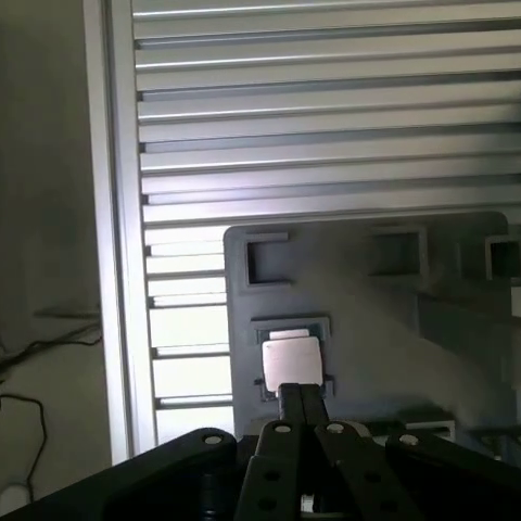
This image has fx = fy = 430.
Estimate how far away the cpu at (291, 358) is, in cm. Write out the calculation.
Actual span ≈ 4.4 cm
Edges: (261, 363), (321, 355)
Span in the image = sqrt((321 - 261)^2 + (363 - 355)^2) = 61 px
Distance = focal length * actual span / span in the image = 430 * 4.4 / 61 = 31.0 cm
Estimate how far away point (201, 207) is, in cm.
32.9
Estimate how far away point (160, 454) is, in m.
0.09
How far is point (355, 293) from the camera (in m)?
0.32
